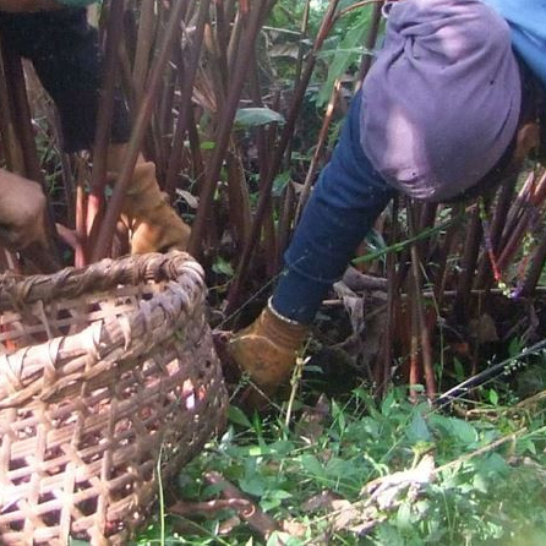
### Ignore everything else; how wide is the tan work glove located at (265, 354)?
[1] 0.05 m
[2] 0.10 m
[2] 0.10 m

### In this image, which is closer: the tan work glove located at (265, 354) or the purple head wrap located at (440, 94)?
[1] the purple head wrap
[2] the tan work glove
[1] the purple head wrap

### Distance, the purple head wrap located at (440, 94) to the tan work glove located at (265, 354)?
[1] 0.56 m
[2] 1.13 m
[1] 0.56 m

